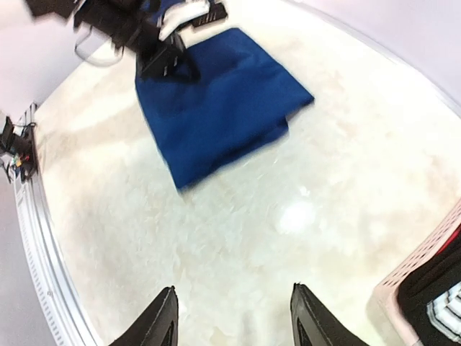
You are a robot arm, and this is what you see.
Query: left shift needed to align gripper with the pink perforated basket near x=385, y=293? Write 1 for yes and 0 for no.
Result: 0
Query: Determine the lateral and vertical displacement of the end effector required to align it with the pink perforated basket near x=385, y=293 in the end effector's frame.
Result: right 6.2 in, down 4.3 in
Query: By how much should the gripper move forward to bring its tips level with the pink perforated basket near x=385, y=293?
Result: 2.5 in
